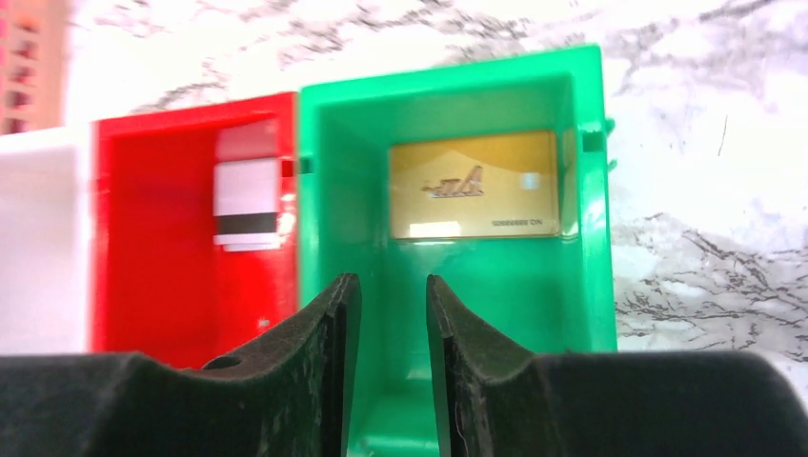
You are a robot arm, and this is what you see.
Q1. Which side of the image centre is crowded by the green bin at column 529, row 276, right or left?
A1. right

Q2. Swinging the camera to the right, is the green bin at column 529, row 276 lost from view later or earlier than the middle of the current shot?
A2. later

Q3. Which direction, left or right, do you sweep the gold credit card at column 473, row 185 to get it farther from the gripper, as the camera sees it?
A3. right

